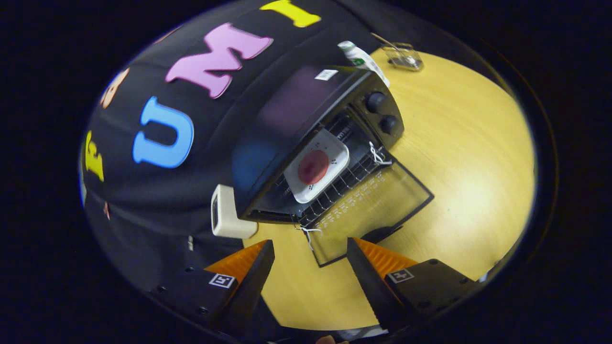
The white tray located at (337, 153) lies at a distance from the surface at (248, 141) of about 7.4 inches.
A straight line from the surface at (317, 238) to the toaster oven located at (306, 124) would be 11.7 inches long.
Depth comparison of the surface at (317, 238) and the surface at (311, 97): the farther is the surface at (317, 238).
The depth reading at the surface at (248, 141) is 12.3 inches.
